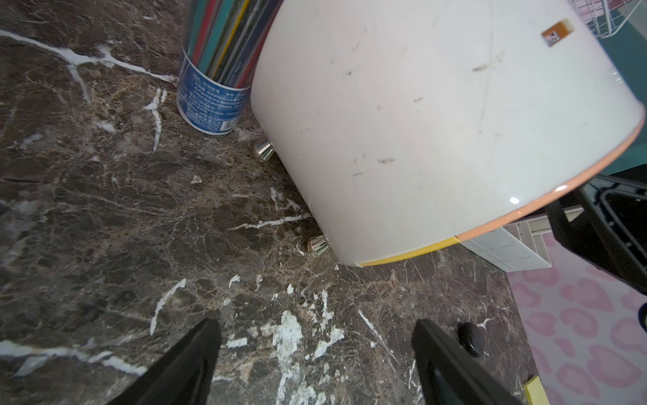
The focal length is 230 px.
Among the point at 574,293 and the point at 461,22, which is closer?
the point at 461,22

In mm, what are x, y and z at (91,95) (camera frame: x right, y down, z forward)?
(-203, -90, 204)

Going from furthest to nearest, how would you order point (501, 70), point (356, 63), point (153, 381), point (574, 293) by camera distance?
1. point (574, 293)
2. point (356, 63)
3. point (501, 70)
4. point (153, 381)

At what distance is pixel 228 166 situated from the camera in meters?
0.255

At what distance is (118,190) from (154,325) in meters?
0.109

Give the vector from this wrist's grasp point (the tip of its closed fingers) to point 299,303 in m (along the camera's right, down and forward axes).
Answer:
(-0.019, 0.055, 0.155)

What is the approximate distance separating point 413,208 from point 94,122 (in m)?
0.270

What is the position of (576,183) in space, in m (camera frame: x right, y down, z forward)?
(0.117, -0.008, 0.101)

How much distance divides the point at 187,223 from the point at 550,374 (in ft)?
2.812

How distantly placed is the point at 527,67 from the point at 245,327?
259 mm

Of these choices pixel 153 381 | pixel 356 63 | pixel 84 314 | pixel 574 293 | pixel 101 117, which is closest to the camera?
pixel 153 381

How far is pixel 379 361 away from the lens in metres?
0.285

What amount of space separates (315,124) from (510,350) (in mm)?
618

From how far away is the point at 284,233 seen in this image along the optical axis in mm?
267

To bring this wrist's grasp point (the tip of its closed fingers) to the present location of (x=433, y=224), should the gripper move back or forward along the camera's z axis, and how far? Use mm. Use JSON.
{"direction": "forward", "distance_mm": 33}

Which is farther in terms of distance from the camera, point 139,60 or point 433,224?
point 139,60

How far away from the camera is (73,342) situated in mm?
153

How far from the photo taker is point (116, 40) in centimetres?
23.2

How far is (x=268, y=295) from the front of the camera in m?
0.235

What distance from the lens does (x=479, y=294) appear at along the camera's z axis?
0.474 m

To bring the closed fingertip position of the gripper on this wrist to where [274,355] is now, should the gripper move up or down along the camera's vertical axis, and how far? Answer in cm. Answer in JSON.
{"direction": "down", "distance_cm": 8.9}

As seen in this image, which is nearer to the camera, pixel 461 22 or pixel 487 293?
pixel 461 22

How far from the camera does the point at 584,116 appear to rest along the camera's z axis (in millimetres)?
102

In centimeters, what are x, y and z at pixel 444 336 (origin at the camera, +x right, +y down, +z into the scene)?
(4.7, 4.6, 8.2)

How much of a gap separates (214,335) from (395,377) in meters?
0.293

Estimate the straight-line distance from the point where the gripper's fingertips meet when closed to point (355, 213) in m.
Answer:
0.082

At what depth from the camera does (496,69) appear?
106mm
